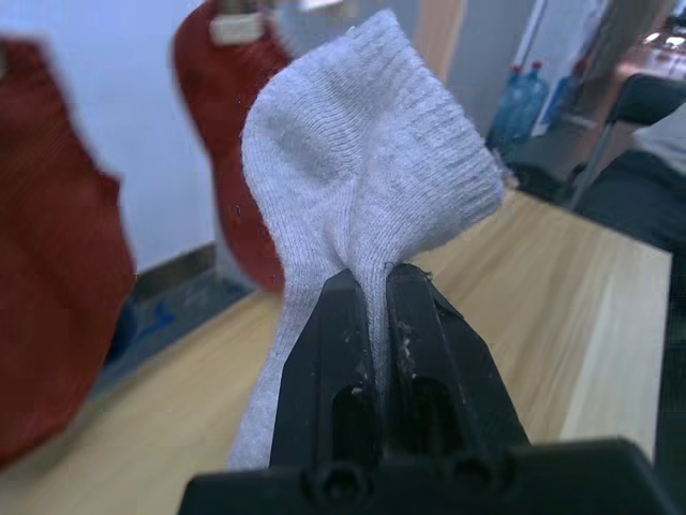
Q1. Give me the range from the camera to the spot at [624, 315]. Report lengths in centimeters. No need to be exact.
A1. 41 cm

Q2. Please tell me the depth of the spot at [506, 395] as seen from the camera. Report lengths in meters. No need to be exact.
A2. 0.06 m

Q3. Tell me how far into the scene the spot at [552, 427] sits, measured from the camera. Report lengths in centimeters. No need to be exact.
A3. 29 cm

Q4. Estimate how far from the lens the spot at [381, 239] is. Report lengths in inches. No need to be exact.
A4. 4 in

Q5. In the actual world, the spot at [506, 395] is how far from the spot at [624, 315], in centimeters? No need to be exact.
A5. 43 cm

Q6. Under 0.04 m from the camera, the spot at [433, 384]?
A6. No

